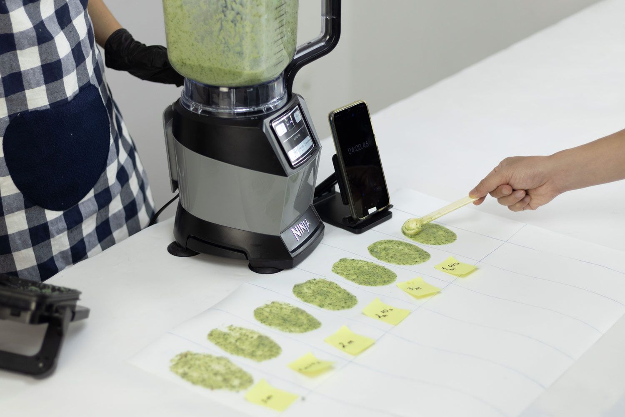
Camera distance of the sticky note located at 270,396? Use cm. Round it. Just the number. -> 103
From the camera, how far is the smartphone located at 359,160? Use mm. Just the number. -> 1299
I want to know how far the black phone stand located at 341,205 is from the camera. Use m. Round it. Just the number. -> 1.36
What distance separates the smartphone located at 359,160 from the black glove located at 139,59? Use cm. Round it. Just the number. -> 38
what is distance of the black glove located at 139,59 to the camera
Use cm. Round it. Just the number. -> 142
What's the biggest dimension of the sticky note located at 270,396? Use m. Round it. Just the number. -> 0.05
